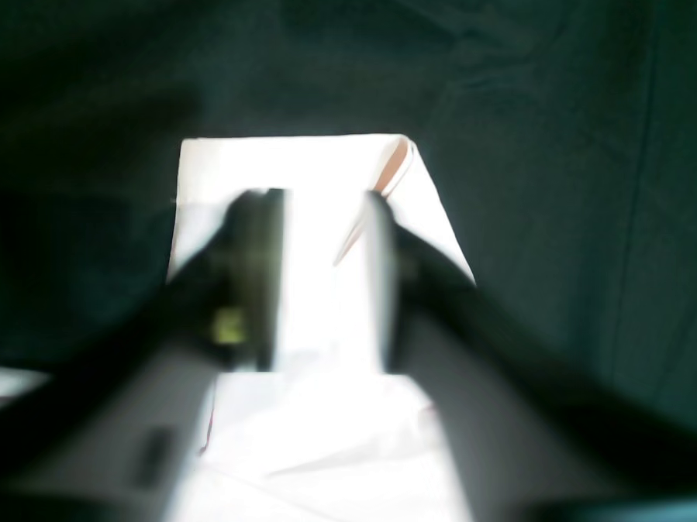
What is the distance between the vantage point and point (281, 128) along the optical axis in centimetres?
18.5

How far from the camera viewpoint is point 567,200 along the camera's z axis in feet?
0.84

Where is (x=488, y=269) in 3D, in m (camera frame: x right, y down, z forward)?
(0.077, 0.004, 0.242)

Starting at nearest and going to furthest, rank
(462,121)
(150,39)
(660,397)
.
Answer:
(150,39), (462,121), (660,397)

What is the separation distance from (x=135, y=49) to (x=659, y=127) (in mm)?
299

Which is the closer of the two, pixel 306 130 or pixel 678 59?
pixel 306 130

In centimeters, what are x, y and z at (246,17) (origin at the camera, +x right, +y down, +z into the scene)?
(-4.3, -10.1, 17.2)

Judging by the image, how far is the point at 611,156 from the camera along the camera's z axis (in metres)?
0.26

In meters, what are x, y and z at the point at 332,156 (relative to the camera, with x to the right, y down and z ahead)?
(-0.008, -0.048, 0.195)

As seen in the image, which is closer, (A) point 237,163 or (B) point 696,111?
(A) point 237,163

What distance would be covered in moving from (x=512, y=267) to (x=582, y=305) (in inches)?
2.50

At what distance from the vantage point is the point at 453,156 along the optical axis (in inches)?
8.72

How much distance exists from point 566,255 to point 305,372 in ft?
0.56

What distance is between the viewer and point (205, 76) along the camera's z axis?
6.67 inches

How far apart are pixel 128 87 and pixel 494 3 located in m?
0.18

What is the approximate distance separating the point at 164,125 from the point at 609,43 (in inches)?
9.71

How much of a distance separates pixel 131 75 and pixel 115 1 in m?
0.03

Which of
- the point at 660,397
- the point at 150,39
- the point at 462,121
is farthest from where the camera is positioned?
the point at 660,397

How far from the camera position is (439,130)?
21.6cm

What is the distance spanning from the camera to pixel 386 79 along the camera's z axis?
0.658 feet

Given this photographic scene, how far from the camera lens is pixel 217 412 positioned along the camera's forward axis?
19.2 centimetres

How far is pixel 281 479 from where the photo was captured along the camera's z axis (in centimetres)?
20.8
